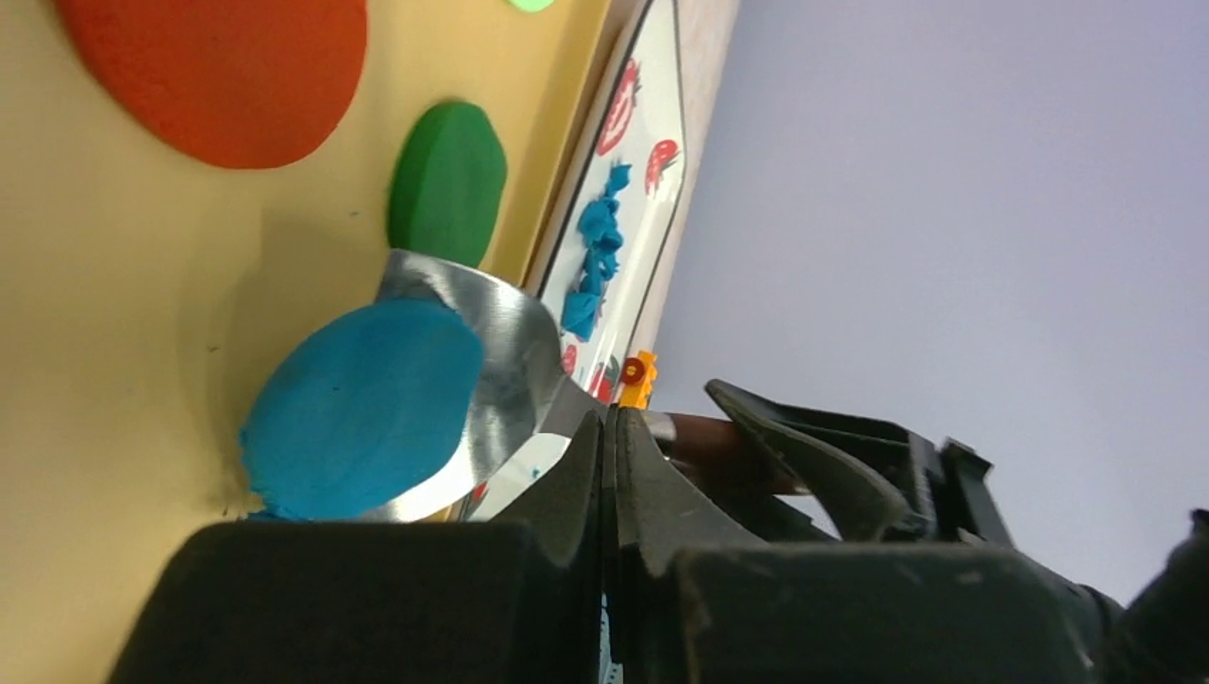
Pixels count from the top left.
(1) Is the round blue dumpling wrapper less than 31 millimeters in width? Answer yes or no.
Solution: No.
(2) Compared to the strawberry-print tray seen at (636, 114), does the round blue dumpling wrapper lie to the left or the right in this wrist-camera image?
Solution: Left.
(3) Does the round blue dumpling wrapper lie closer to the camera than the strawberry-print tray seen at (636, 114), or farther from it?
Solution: Closer.
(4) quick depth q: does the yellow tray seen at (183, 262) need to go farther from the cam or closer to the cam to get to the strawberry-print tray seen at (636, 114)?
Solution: Farther.
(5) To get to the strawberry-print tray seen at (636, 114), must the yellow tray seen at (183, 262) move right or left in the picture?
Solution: Right.
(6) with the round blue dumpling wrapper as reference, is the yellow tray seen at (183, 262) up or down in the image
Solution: Up.
